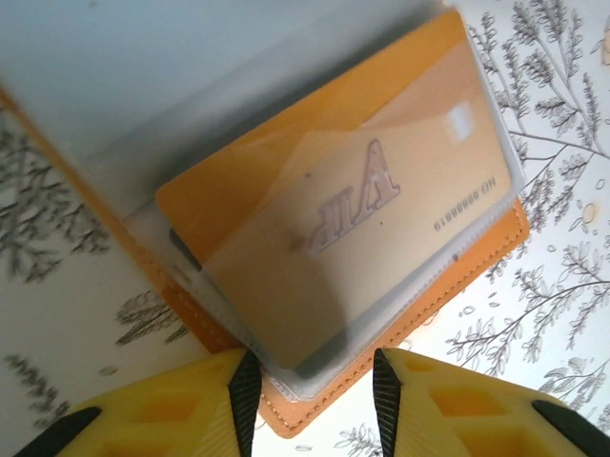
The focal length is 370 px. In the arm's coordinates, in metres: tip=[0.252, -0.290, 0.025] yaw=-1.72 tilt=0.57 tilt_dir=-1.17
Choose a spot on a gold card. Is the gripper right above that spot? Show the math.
Gold card: pixel (362, 219)
Where the gripper would land: (315, 364)
Error right in the picture ≈ 0.012 m
Error up in the picture ≈ 0.037 m
Picture right, in the arm's axes = (cos(yaw), sin(yaw)) = (cos(-1.72), sin(-1.72)) = (-0.149, -0.989)
Picture up, in the arm's axes = (-sin(yaw), cos(yaw)) = (0.989, -0.149)
Move = error right · picture right + error up · picture up = 0.012 · (-0.149, -0.989) + 0.037 · (0.989, -0.149) = (0.035, -0.017) m
Goal = tip + move = (0.252, -0.290) + (0.035, -0.017) = (0.287, -0.307) m
Length of the move = √(0.035² + (-0.017)²) = 0.039 m
Lined up (within 0.02 m)? 0.039 ≥ 0.02, so no
